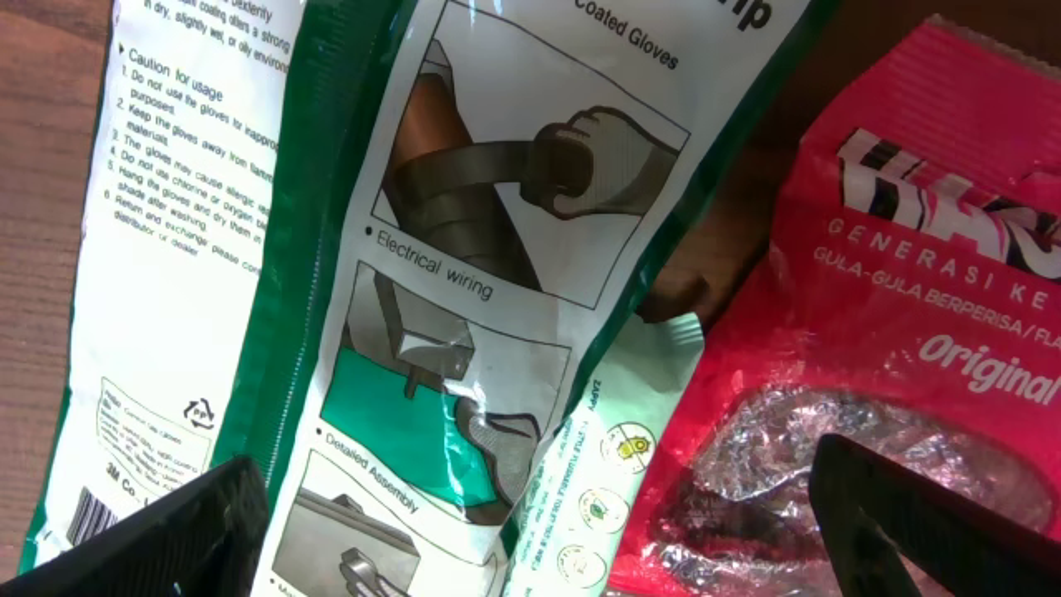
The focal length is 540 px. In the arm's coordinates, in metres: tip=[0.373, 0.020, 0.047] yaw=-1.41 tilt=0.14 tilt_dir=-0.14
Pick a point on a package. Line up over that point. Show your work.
Package: at (886, 337)
Where the gripper would land: (521, 451)
Gap right in the picture ≈ 0.075 m
Gap up in the picture ≈ 0.021 m
Picture right, in the arm's axes = (cos(yaw), sin(yaw)) = (cos(-1.41), sin(-1.41)) = (0.160, -0.987)
Picture up, in the arm's axes = (-sin(yaw), cos(yaw)) = (0.987, 0.160)
Move = gap right * picture right + gap up * picture up = 0.075 * (0.160, -0.987) + 0.021 * (0.987, 0.160) = (0.033, -0.071) m
New position = tip + move = (0.373, 0.020) + (0.033, -0.071) = (0.406, -0.051) m
Distance to move = sqrt(0.033^2 + (-0.071)^2) = 0.078 m
Lined up before moving (within 0.02 m)? 0.078 >= 0.02, so no
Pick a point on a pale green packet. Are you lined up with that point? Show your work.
Pale green packet: at (587, 478)
Where the gripper would land: (521, 451)
Gap right in the picture ≈ 0.017 m
Gap up in the picture ≈ -0.017 m
Picture right, in the arm's axes = (cos(yaw), sin(yaw)) = (cos(-1.41), sin(-1.41)) = (0.160, -0.987)
Picture up, in the arm's axes = (-sin(yaw), cos(yaw)) = (0.987, 0.160)
Move = gap right * picture right + gap up * picture up = 0.017 * (0.160, -0.987) + (-0.017) * (0.987, 0.160) = (-0.014, -0.019) m
New position = tip + move = (0.373, 0.020) + (-0.014, -0.019) = (0.359, 0.001) m
Distance to move = sqrt((-0.014)^2 + (-0.019)^2) = 0.024 m
Lined up (within 0.02 m)? 0.024 >= 0.02, so no
